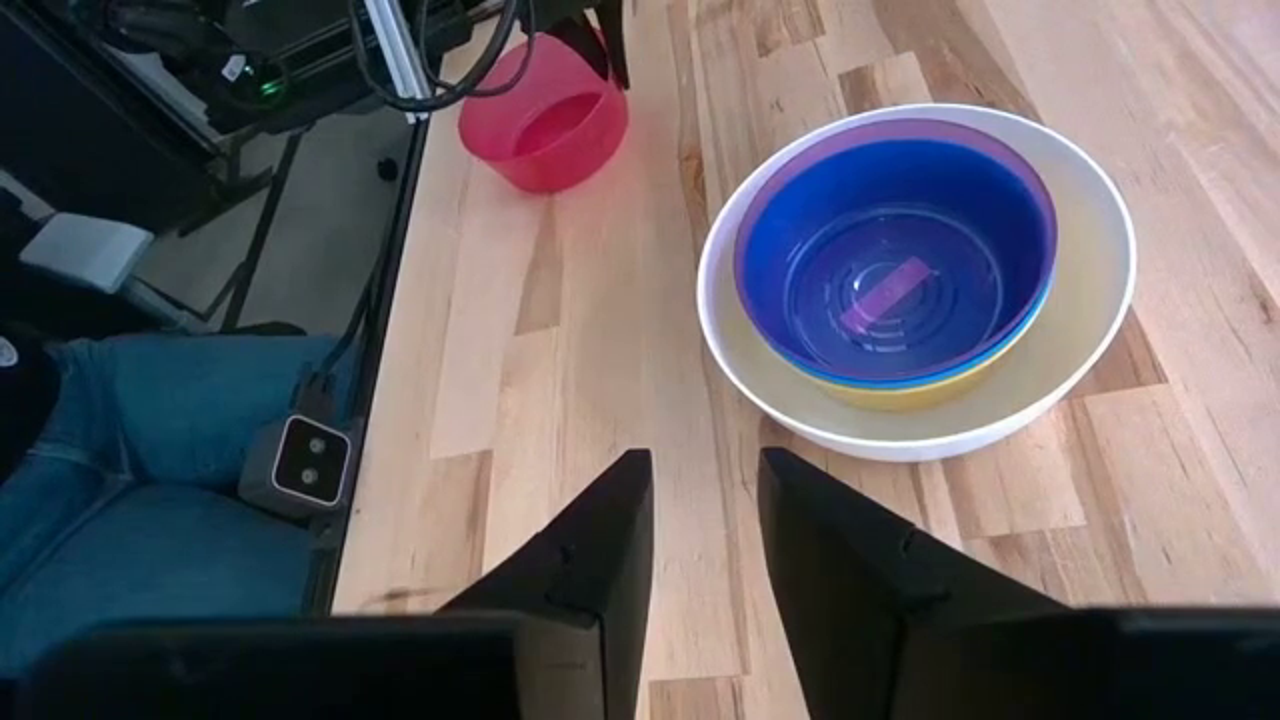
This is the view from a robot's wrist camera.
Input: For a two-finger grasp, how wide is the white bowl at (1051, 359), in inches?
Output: 6.0 inches
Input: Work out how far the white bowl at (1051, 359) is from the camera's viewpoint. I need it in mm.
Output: 216 millimetres
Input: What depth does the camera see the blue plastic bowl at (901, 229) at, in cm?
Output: 28.8 centimetres
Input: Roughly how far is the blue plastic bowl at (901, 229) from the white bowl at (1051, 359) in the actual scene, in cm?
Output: 9.5 centimetres
